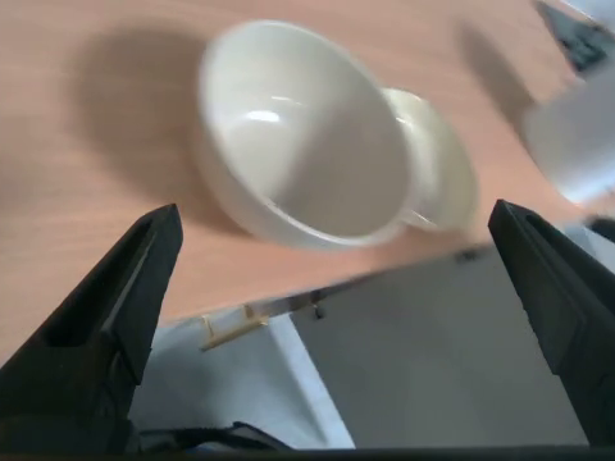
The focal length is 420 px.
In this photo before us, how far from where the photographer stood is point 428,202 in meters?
0.350

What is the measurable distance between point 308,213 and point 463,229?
166mm

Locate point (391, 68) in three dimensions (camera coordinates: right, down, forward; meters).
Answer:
(0.082, -0.158, 0.411)

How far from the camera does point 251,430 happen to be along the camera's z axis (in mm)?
833

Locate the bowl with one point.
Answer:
(309, 146)

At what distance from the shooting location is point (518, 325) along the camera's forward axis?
25.16 inches

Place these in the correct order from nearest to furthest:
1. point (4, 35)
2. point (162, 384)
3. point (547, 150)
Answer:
point (4, 35) → point (547, 150) → point (162, 384)

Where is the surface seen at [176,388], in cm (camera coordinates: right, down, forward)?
(-28.2, 34.1, 89.3)

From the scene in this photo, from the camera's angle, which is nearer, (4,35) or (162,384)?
(4,35)

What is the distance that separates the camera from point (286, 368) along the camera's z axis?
105.4 centimetres

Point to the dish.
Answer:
[443,167]

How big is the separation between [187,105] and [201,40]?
0.190 ft

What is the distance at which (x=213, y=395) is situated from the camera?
3.064 ft

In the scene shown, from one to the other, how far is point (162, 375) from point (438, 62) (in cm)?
78.7

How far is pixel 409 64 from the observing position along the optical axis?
441 millimetres

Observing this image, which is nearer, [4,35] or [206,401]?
[4,35]

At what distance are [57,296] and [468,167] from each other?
0.348m

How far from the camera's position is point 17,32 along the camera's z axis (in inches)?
7.95

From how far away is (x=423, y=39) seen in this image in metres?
0.492
